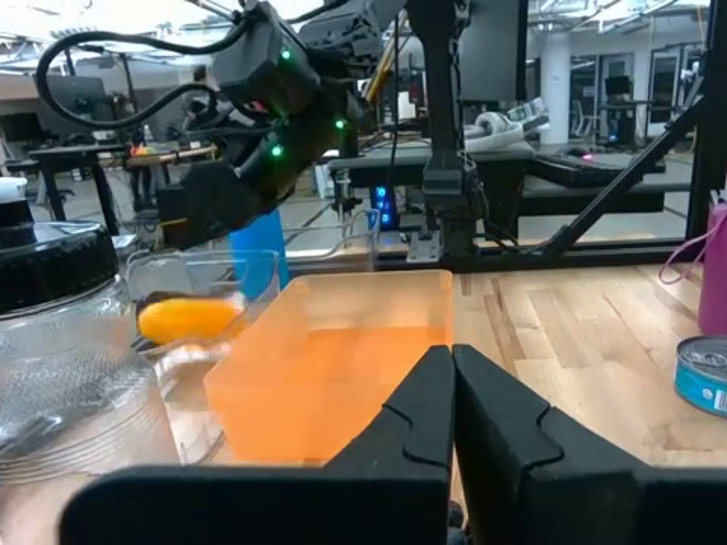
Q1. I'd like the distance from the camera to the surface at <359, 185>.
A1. Along the camera's viewing axis, the surface at <359, 185> is 116.3cm out.

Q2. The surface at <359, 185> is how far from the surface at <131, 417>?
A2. The surface at <131, 417> and the surface at <359, 185> sit about 97.4cm from each other.

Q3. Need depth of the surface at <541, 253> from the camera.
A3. In camera coordinates, the surface at <541, 253> has a depth of 73.1cm.

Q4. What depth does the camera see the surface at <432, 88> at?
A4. From the viewpoint of this photo, the surface at <432, 88> is 66.3cm away.

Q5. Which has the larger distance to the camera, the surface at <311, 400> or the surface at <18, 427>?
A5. Of the two, the surface at <311, 400> and the surface at <18, 427>, the farther is the surface at <311, 400>.

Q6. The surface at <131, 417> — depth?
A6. The surface at <131, 417> sits 23.2cm from the camera.

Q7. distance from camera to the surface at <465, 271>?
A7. In camera coordinates, the surface at <465, 271> has a depth of 75.4cm.

